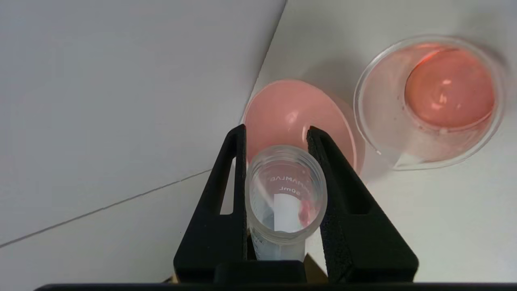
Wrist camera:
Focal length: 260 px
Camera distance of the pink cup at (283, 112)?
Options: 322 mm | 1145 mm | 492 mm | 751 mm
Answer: 322 mm
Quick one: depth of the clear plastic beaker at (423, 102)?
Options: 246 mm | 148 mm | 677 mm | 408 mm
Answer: 246 mm
